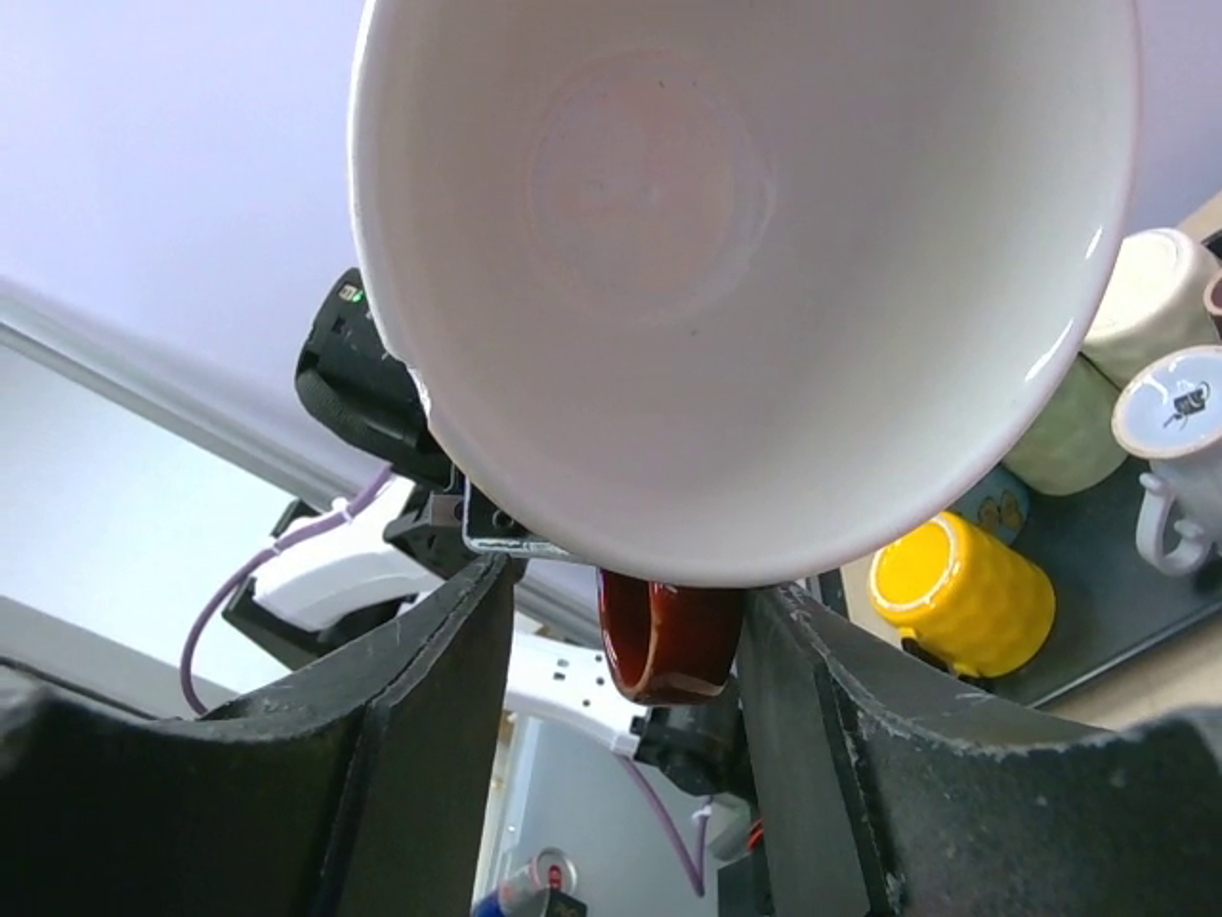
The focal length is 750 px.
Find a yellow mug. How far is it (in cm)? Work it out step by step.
Location: (961, 593)
Edge pixels: (926, 649), (998, 539)
Apparent size = √((998 - 926)² + (649 - 539)²) = 131 px
Real size ≈ 8.4 cm
Depth = focal length × real size / apparent size = 750 × 8.4 / 131 = 48.1 cm
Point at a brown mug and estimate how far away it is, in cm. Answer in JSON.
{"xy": [669, 635], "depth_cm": 12.6}
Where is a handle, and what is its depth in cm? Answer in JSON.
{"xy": [1194, 545], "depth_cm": 40.4}
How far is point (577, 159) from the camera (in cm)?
13.2
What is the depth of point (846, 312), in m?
0.13
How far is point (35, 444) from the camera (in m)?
2.60
